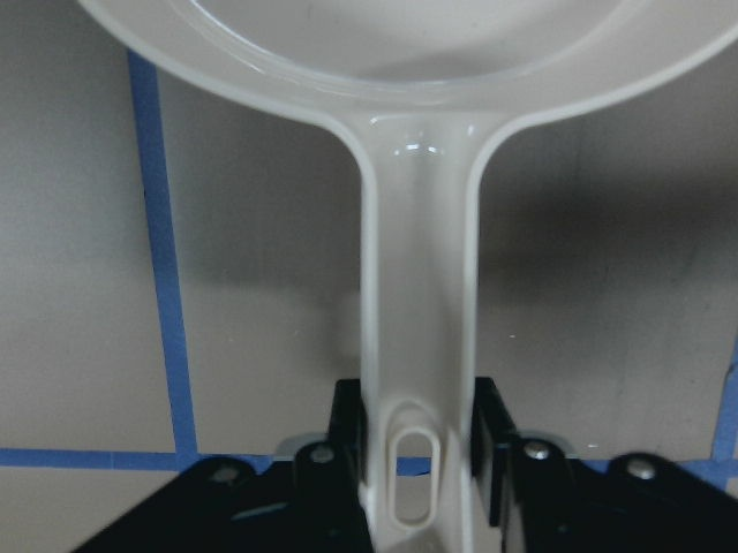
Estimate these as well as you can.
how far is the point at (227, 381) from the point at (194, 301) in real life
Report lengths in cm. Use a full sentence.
A straight line from the point at (194, 301) to the point at (227, 381) would be 3.8 cm long.

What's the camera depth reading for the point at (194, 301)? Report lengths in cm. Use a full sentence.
From the viewpoint of this photo, the point at (194, 301) is 21.9 cm away.

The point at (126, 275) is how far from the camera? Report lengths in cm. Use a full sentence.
The z-distance from the camera to the point at (126, 275) is 21.6 cm.

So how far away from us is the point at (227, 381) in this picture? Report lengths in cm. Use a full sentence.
Measured from the camera, the point at (227, 381) is 22.9 cm away.

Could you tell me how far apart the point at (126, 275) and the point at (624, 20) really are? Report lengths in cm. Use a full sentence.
The actual distance between the point at (126, 275) and the point at (624, 20) is close to 20.3 cm.

